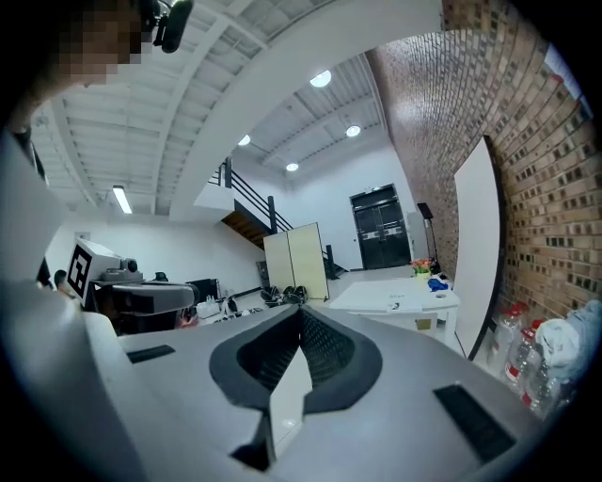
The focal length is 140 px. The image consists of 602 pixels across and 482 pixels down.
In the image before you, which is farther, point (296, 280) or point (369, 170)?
point (369, 170)

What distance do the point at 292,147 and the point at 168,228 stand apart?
5854mm

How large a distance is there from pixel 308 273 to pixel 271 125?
5.452 m

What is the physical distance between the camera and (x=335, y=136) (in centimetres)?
559.3

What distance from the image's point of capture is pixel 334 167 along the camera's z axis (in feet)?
20.688

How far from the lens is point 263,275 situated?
5.257 meters

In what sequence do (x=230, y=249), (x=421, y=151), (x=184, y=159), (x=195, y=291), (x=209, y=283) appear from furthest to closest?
(x=230, y=249)
(x=209, y=283)
(x=421, y=151)
(x=184, y=159)
(x=195, y=291)

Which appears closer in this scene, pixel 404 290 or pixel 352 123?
pixel 404 290

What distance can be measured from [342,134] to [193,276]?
7.930 meters

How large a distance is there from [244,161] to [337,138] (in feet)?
14.396

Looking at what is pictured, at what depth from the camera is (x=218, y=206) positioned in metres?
3.118

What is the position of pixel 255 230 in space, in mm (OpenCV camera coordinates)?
(-1540, -247, 4669)

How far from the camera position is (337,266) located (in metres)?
6.110

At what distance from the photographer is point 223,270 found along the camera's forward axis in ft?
13.715

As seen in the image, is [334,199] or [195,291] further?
[334,199]

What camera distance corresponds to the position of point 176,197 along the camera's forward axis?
2198 millimetres

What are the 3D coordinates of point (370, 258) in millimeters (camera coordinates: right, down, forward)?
(2904, 880, 5592)

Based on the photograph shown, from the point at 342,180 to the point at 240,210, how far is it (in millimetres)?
4663

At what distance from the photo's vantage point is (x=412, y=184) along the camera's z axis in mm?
3896

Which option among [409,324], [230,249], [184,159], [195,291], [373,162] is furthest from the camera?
[373,162]

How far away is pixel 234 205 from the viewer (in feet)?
12.270

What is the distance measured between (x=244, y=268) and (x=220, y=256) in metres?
0.955

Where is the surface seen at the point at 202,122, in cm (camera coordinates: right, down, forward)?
(-125.9, -147.0, 130.5)
